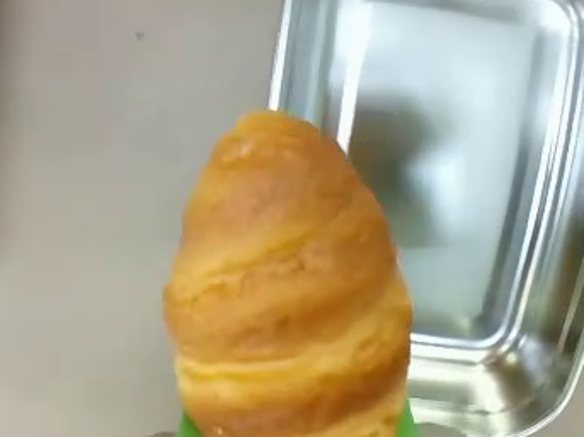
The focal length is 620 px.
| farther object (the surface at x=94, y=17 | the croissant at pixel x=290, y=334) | surface at x=94, y=17 |
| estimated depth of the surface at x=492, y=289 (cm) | 26.4 |
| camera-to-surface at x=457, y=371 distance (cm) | 25.9 |
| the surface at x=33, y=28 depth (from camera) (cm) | 24.6 |
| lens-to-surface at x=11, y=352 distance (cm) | 28.9 |
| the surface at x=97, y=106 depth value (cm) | 25.4 |
